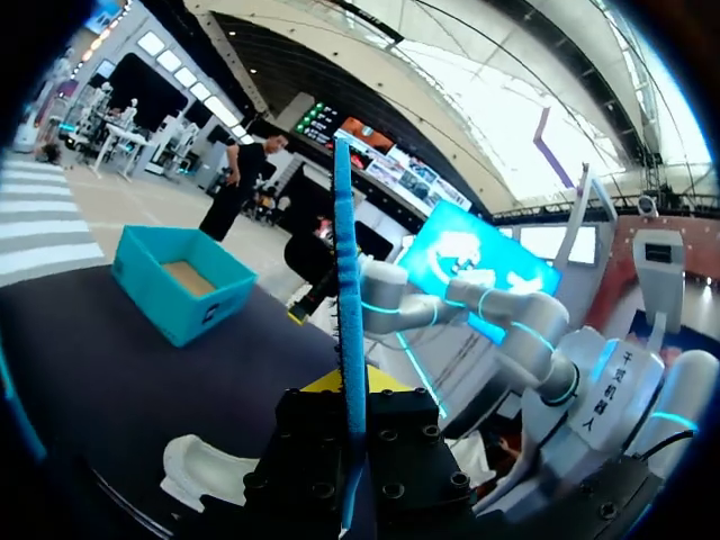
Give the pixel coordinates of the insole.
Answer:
(348, 271)

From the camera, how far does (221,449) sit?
0.878ft

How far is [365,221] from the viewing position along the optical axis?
267.98 inches

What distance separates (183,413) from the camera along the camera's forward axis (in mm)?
276

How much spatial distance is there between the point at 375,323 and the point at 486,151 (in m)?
5.575

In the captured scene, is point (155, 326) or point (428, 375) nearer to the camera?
point (155, 326)

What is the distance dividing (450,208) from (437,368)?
3143 millimetres

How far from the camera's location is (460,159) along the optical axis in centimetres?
496.2

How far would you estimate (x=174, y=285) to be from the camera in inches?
14.59

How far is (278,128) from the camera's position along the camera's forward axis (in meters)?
6.012

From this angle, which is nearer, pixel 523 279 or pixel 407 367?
pixel 523 279

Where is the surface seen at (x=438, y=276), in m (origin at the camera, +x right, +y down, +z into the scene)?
(0.536, 0.003, 1.530)

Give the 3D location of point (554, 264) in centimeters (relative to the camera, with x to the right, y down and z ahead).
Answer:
(169.3, -9.3, 154.0)

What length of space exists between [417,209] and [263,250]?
162.11 inches

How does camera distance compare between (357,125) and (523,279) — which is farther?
(357,125)

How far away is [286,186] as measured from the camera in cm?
684.0

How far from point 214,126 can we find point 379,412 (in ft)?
25.564

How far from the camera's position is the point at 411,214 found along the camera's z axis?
6.426 meters
